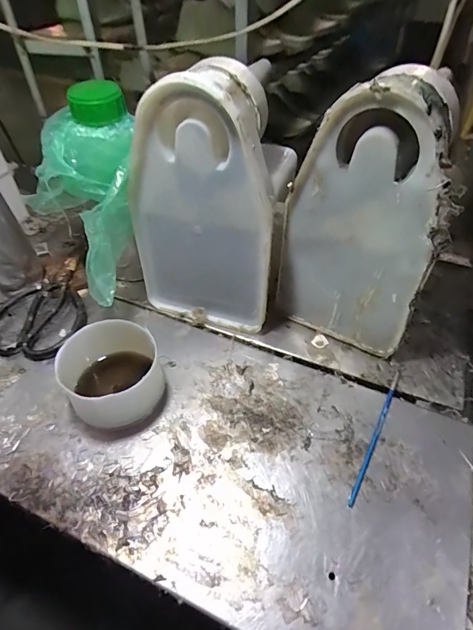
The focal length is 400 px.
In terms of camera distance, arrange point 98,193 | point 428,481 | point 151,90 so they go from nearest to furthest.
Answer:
point 151,90, point 428,481, point 98,193

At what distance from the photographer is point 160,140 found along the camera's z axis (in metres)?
0.349

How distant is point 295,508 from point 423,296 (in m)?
0.298

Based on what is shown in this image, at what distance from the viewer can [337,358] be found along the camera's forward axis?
441mm

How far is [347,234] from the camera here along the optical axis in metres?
0.381

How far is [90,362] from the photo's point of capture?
1.345 ft

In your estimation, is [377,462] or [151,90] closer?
[151,90]

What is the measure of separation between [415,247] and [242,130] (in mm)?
176

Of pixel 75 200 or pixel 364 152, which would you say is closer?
pixel 364 152

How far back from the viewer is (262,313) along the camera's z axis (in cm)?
45.2

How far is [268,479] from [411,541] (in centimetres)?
12.0

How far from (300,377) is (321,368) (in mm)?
29

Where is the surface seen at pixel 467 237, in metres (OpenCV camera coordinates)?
(0.344, -0.115, 0.592)

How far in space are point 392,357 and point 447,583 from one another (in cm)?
20.6

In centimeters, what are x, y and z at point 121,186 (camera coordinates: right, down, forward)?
(-10.7, -12.0, 37.0)

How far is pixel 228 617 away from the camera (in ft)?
0.928

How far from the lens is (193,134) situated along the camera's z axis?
1.102 feet

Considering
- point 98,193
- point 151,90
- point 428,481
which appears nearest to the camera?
point 151,90

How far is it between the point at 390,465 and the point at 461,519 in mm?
65

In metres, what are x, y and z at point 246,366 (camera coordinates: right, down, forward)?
(0.011, 0.056, 0.430)

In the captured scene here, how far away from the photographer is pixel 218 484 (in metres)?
0.346

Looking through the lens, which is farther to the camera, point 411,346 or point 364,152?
point 411,346

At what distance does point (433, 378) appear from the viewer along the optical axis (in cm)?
41.7
